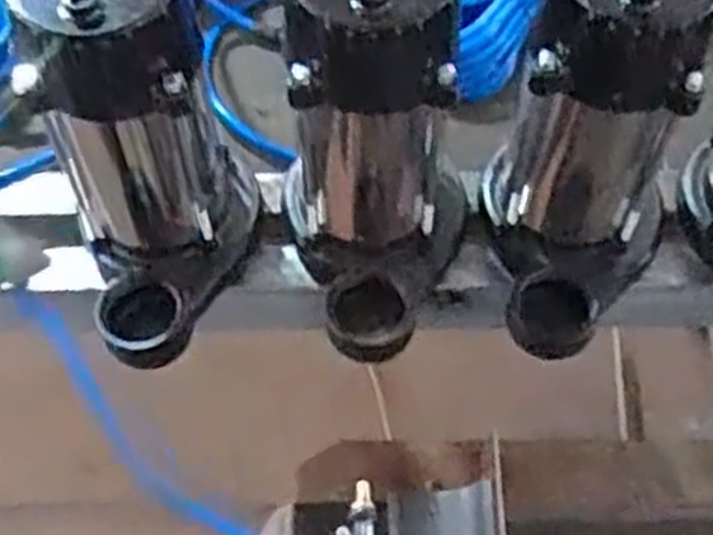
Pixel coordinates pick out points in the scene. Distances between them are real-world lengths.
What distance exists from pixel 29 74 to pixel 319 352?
82.1cm

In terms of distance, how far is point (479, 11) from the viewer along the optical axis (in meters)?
0.76

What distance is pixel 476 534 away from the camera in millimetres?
578

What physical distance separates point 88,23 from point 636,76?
0.27 m

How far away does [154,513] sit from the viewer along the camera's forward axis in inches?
54.01

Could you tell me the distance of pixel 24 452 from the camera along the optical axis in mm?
1336

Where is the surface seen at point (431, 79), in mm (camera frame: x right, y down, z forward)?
(39, -97, 532)

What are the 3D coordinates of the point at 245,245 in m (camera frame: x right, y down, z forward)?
(-0.073, -0.014, 0.665)

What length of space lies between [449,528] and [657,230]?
24.6 cm

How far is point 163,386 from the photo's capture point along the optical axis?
4.301ft

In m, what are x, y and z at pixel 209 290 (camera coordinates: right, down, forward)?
(-0.096, 0.016, 0.662)

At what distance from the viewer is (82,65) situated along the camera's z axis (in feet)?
1.69

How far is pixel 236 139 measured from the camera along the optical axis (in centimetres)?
73.2

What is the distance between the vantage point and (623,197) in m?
0.63

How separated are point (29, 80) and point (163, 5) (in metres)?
0.09

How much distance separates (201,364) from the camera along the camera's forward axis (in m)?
1.30
